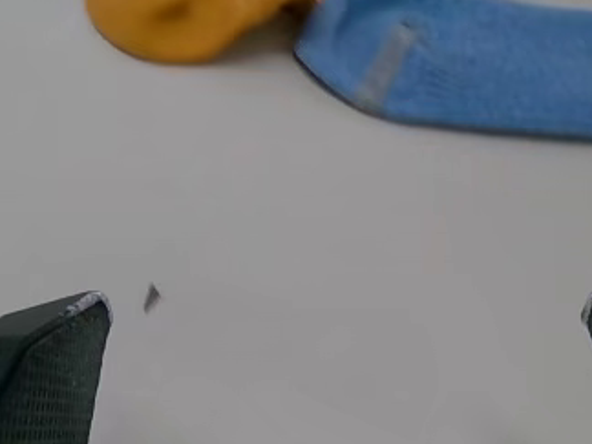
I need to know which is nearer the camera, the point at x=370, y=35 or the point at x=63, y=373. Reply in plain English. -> It looks like the point at x=63, y=373 is nearer.
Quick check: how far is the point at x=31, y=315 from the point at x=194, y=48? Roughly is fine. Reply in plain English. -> I get 148 millimeters.
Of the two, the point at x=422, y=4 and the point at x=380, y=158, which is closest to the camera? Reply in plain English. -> The point at x=380, y=158 is closest.
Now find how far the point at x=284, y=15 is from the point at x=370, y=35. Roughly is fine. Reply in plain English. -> 36 millimeters or so.
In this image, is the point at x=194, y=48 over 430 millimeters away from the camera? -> No.
